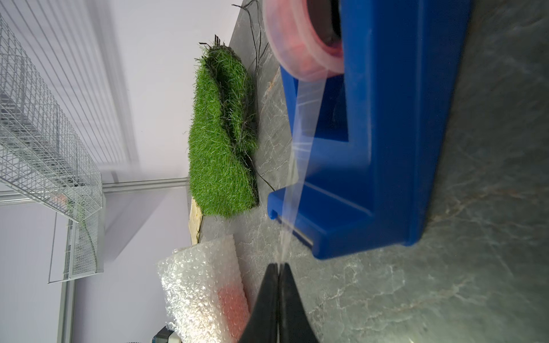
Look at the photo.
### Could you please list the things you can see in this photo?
I can see a blue tape dispenser with a roll of tape, a patch of artificial grass, a piece of bubble wrap, a white wire rack, some thin dark wires and a dark gripper tip on a grey surface.

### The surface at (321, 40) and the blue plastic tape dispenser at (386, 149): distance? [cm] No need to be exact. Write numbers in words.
four centimetres

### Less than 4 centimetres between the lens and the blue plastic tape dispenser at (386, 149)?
no

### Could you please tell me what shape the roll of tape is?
Round, like a ring.

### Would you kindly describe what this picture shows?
A dark gripper tip is at the end of a strip of clear tape stretching from a blue dispenser on a grey marbled surface, with artificial grass, bubble wrap and a white wire rack beyond it.

